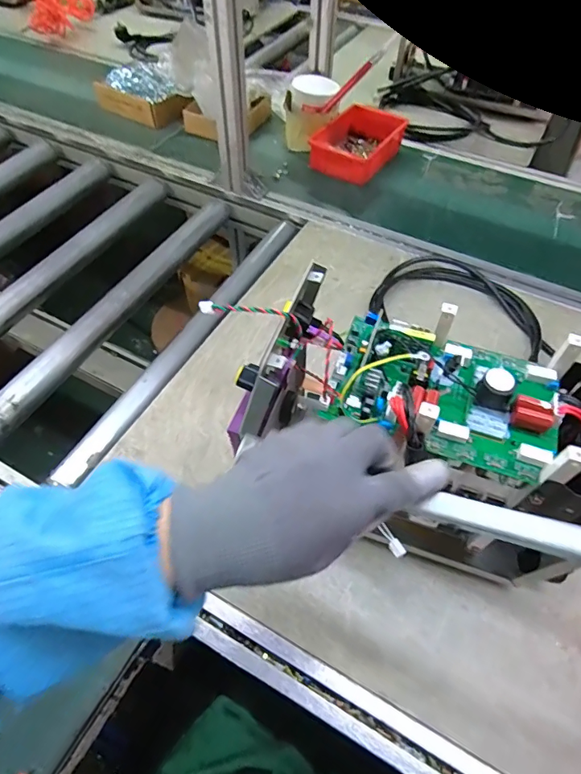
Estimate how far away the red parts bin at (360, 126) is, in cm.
91.2
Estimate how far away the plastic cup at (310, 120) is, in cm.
93.8
